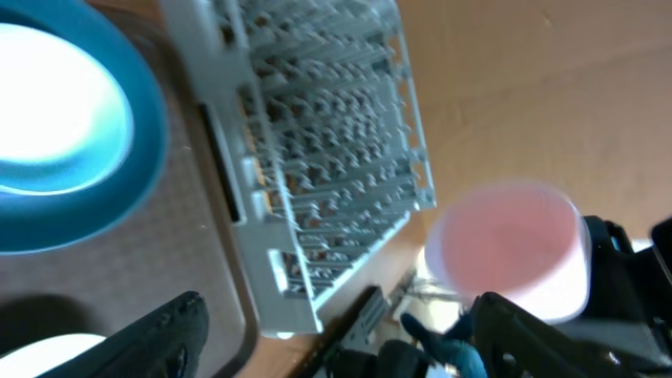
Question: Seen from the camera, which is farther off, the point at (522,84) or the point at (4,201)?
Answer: The point at (522,84).

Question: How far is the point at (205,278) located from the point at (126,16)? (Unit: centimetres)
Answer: 29.0 cm.

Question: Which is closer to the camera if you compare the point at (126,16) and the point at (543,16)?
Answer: The point at (126,16).

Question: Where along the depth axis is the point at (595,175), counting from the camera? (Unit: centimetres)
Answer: 73.8 cm.

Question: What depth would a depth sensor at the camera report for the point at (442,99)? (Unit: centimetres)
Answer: 85.6 cm.

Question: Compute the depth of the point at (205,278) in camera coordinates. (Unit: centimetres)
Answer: 39.0 cm.

